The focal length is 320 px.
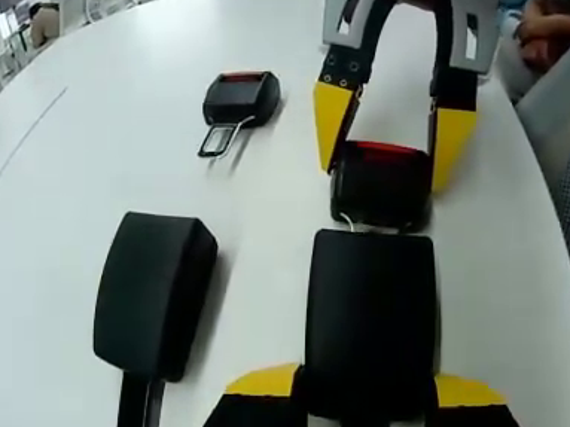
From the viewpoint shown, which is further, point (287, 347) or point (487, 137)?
point (487, 137)

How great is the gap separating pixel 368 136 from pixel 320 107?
54mm

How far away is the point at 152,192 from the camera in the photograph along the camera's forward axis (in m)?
0.200

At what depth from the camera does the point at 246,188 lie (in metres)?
0.192

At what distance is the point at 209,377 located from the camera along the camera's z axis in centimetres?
13.1

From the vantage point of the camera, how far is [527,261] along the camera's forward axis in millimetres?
138

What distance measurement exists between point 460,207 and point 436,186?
2.2 cm

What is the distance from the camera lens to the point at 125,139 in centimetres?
24.1

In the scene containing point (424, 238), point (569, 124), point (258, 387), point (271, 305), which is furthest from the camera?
point (569, 124)

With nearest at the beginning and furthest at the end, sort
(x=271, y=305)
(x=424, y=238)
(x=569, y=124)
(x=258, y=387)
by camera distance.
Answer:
(x=258, y=387) → (x=424, y=238) → (x=271, y=305) → (x=569, y=124)

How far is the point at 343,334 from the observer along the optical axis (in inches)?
4.33

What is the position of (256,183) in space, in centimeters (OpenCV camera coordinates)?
(-1.8, -1.8, 19.2)

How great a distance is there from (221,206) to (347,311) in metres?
0.104

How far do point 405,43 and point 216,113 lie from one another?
222mm

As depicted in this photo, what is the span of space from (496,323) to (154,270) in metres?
0.166

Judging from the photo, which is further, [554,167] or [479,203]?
[554,167]

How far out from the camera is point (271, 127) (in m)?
0.222

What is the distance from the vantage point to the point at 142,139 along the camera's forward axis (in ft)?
0.775

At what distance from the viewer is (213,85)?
0.231 metres

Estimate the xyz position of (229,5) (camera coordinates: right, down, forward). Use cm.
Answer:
(-11.3, -34.5, 44.4)

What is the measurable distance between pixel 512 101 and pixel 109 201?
1.166 ft

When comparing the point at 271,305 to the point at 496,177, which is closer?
the point at 271,305

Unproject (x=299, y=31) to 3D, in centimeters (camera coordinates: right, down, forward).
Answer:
(0.7, -21.2, 32.7)
